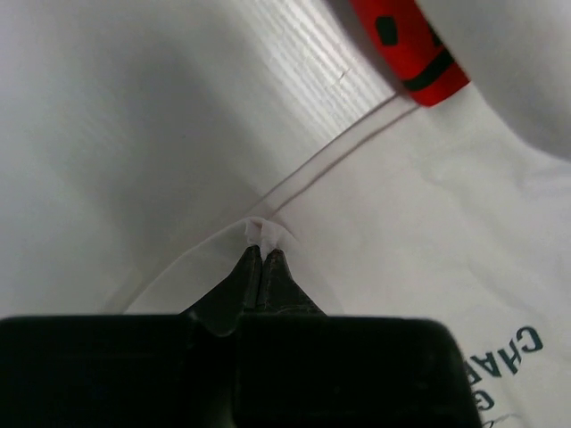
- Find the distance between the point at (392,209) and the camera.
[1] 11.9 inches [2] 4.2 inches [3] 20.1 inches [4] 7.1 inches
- [4]
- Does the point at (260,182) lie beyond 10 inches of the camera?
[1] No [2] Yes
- [1]
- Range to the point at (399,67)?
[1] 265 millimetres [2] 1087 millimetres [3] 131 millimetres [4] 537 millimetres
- [3]
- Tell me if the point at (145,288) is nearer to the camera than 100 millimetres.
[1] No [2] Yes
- [1]
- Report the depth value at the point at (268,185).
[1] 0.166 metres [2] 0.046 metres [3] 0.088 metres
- [1]
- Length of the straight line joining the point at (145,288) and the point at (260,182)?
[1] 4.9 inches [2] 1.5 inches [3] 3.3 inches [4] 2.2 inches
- [3]
